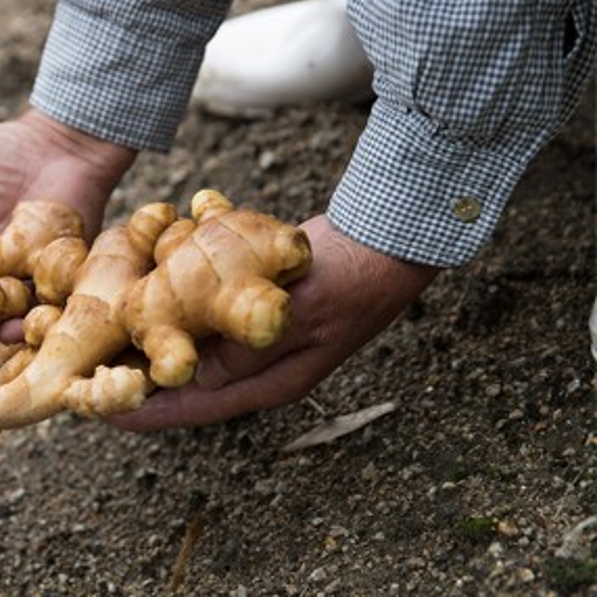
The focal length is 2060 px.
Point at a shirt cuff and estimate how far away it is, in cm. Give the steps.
Location: (426, 186)
Edges: (330, 201), (520, 176)
Apparent span = sqrt((520 - 330)^2 + (201 - 176)^2) = 192 px
Physical span: about 9.9 cm
Depth = focal length * physical span / apparent span = 2060 * 9.9 / 192 = 106.2 cm
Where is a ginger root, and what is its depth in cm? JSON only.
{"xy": [34, 276], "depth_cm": 110.7}
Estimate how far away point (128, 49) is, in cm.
122.1
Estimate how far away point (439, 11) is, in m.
1.037
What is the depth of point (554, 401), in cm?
113.9
